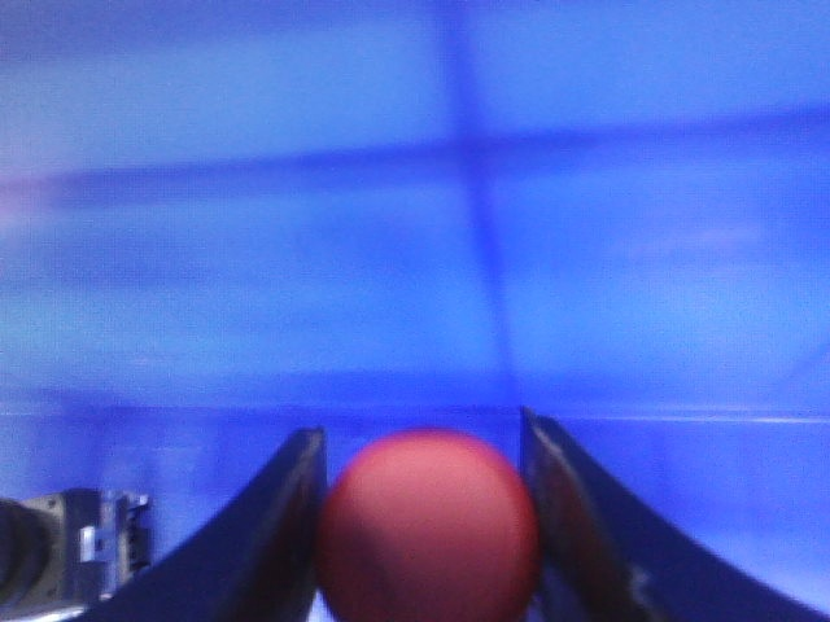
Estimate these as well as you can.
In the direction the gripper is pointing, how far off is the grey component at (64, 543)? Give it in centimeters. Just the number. 2.1
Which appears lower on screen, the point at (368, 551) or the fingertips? The point at (368, 551).
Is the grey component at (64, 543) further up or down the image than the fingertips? Down.
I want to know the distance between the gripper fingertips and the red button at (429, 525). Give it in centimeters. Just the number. 2.2
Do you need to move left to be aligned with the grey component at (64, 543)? Yes.
